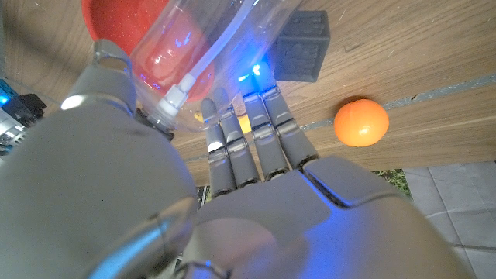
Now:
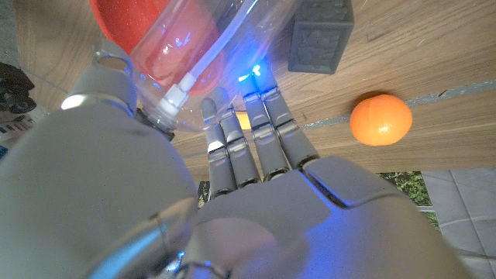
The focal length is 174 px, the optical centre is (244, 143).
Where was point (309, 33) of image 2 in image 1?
[291, 46]
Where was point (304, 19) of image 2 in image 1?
[286, 34]
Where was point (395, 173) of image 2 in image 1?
[379, 172]
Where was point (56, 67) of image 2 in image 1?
[45, 76]
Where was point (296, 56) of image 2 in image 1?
[281, 66]
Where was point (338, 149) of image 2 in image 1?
[325, 150]
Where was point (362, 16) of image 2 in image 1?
[338, 30]
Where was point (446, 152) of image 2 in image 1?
[422, 150]
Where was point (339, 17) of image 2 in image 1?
[317, 32]
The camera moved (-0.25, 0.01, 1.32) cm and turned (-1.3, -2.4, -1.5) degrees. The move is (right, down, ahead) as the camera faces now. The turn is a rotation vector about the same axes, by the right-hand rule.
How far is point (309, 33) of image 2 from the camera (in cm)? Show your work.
Same point in image 1: (291, 46)
Lens distortion: small, but non-square pixels can throw off triangulation
Depth by eye ≈ 17.5 cm
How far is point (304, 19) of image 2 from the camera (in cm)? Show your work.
Same point in image 1: (286, 34)
Lens distortion: small, but non-square pixels can throw off triangulation
Depth by eye ≈ 16.9 cm
